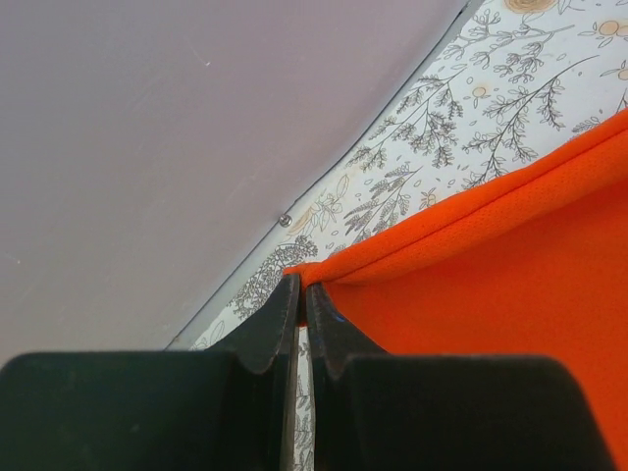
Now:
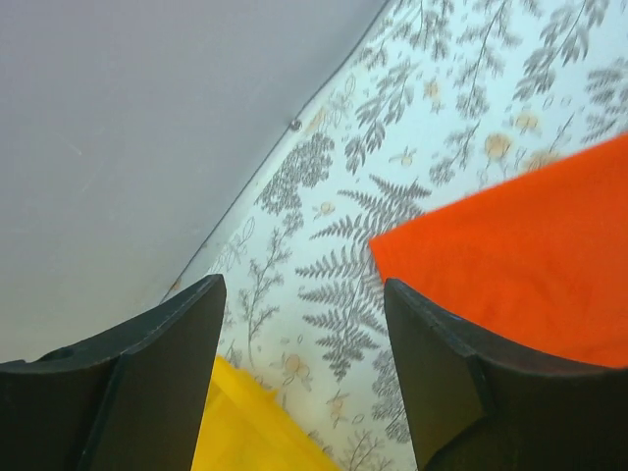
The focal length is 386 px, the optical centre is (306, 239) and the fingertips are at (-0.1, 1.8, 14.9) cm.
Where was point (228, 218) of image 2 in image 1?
[202, 314]
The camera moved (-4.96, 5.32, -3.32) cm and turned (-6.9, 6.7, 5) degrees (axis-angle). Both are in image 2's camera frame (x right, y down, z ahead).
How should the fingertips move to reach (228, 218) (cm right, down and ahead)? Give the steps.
Same point in image 1: (202, 314)
Lens distortion: small
With the camera's turn undone = (202, 314) rotated by (6.9, -6.7, -5) degrees = (159, 279)
Shift in x = 159 - 228 = -69 px
Pixels from centre = 159 - 306 = -147 px
Depth = (focal length * move right - pixels from centre * move ahead) / shift = (386 * (-4.96) - (-147) * (-3.32)) / (-69) = (-1914.56 - 488.04) / (-69) = -2402.6 / (-69) = 34.8 cm
Right of the camera = (x - centre x) * depth / focal length = (228 - 306) * 34.8 / 386 = -7.0 cm
Down from the camera = (y - centre y) * depth / focal length = (218 - 239) * 34.8 / 386 = -1.9 cm
Offset = (right, down, depth) - fingertips = (-7.0, -1.9, 34.8) - (-0.1, 1.8, 14.9) = (-6.9, -3.7, 19.9) cm
Is that point where the fingertips would close? no
